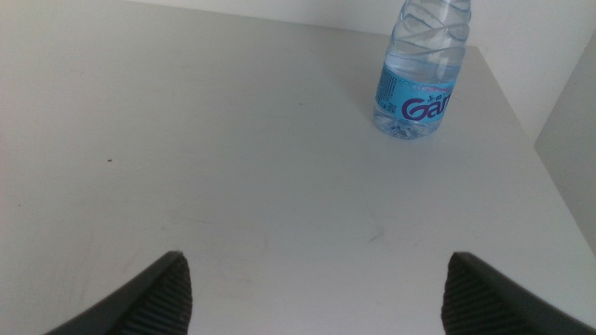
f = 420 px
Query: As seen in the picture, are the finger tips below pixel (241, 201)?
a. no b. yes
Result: b
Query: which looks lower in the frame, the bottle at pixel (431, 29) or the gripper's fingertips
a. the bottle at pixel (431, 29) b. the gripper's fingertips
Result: b
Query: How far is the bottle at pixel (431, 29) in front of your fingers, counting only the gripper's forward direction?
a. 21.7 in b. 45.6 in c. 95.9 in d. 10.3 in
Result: d
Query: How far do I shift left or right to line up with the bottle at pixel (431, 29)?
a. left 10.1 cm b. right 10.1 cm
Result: b
